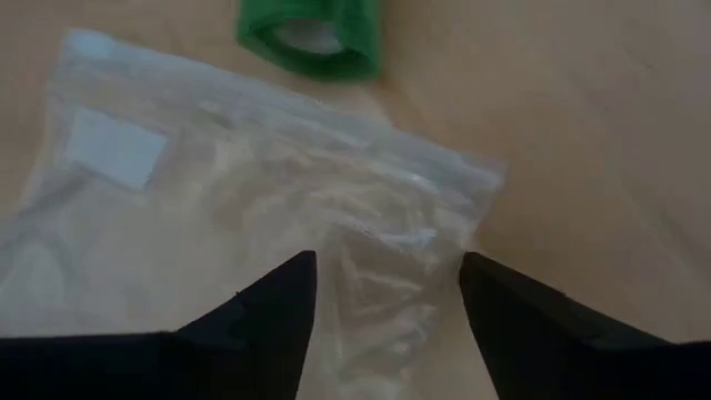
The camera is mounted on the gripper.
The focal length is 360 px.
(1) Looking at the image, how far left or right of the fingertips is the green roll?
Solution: 1.0 in left
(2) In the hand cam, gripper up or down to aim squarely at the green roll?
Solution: Up
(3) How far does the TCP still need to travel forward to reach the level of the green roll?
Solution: 1.4 in
